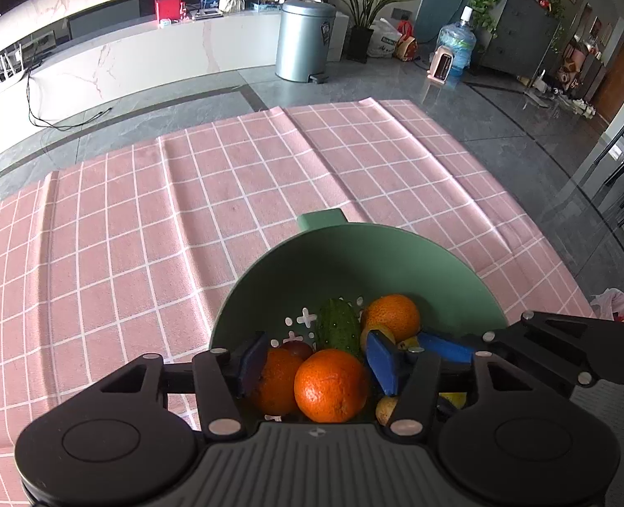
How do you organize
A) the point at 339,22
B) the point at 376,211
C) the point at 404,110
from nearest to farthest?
1. the point at 376,211
2. the point at 404,110
3. the point at 339,22

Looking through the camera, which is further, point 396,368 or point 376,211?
point 376,211

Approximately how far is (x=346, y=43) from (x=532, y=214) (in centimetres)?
139.5

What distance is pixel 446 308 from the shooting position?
223 millimetres

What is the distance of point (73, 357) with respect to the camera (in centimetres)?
19.3

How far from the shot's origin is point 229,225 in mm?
292

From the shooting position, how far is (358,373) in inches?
5.76

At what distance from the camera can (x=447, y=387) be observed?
0.088 m

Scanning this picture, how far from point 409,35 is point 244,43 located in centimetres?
120.6

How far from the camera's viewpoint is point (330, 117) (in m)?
0.427

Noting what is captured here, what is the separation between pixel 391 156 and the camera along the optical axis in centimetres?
39.1

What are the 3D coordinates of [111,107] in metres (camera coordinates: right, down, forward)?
(-0.914, -0.673, 1.077)

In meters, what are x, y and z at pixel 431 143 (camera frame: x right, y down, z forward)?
(0.184, -0.170, 0.431)

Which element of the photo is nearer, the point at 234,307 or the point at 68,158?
the point at 234,307

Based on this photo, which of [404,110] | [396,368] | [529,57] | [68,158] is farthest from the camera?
[529,57]

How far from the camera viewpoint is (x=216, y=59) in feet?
4.063

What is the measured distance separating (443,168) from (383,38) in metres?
1.748

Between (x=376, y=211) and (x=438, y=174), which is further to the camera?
(x=438, y=174)

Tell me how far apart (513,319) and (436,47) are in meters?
2.245

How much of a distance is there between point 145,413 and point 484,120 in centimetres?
193.8

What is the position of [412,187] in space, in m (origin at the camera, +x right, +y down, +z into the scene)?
(0.124, -0.083, 0.364)

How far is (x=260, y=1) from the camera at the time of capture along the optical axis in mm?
1179

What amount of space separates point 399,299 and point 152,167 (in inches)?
12.08
